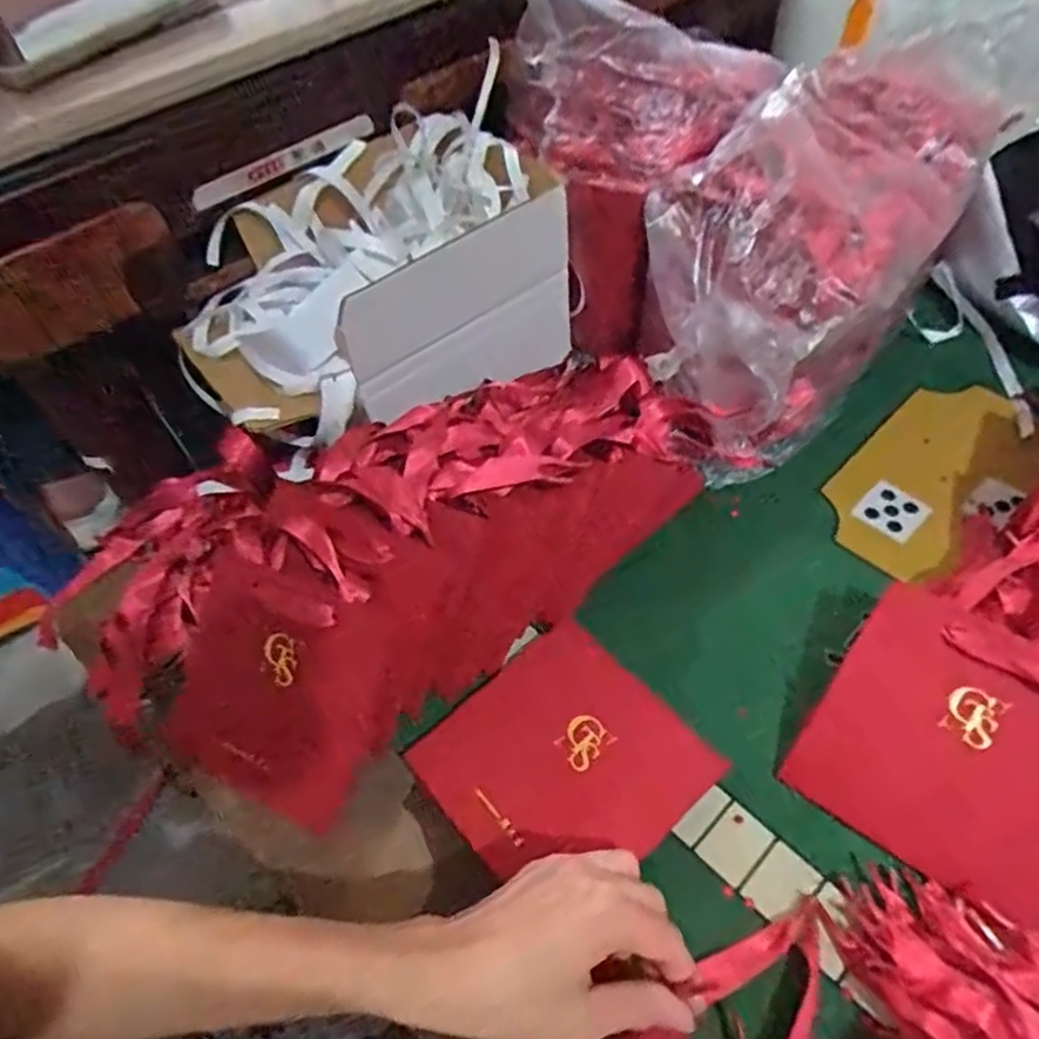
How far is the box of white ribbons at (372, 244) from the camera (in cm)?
53.2
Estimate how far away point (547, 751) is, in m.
0.418
